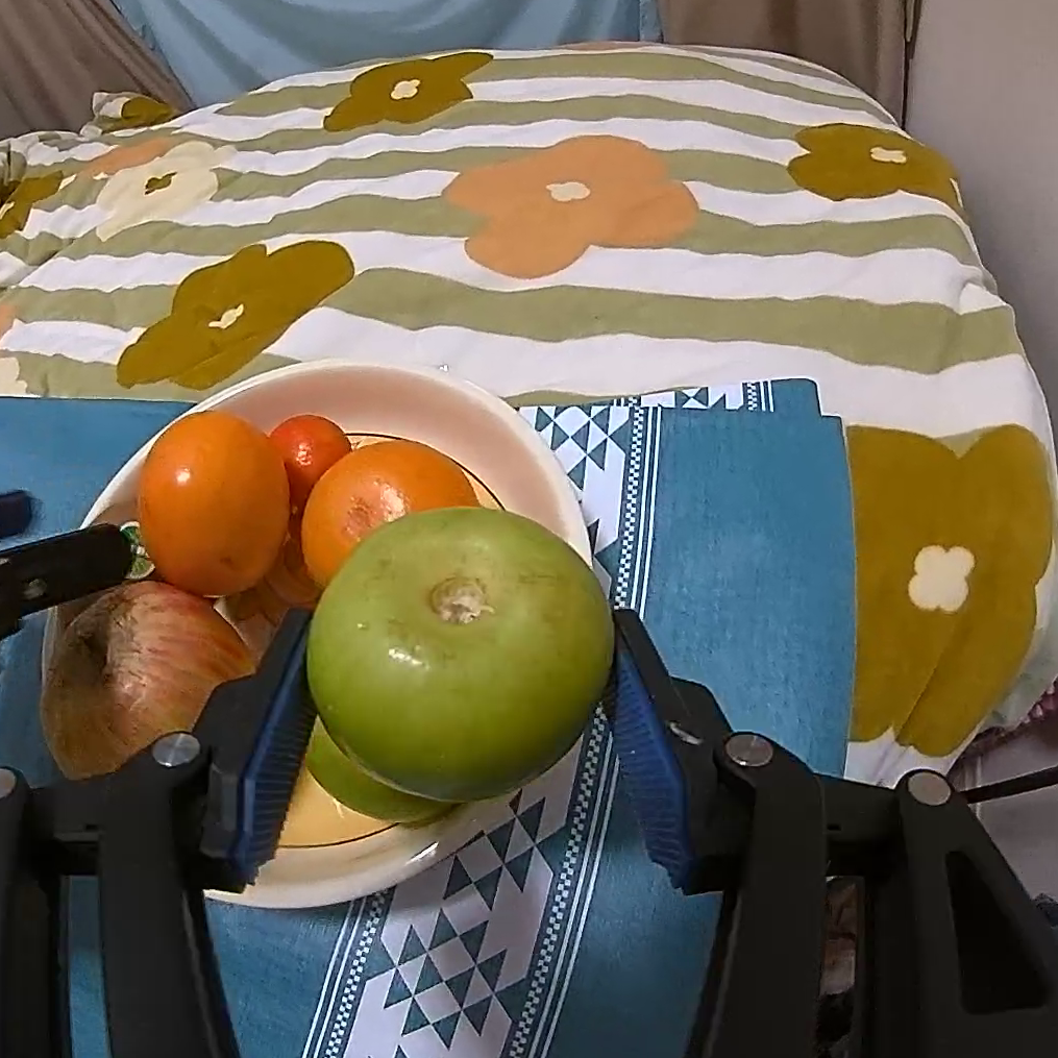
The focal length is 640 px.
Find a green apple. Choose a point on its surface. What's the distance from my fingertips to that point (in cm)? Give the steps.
Where the fingertips would meet: pixel (462, 643), depth ~ 12.9 cm
Green apple: pixel (458, 658), depth ~ 9.0 cm
Forward = object depth - fingertip depth = 9.0 - 12.9 = -3.9 cm
Right of the fingertips ~ -0.1 cm
Down from the fingertips ~ -0.9 cm
Distance = sqrt(forward**2 + right**2 + down**2) = sqrt((-3.9)**2 + (-0.1)**2 + (-0.9)**2) = 4.0 cm
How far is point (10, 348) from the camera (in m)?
0.80
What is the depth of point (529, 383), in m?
0.53
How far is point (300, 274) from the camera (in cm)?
67.5
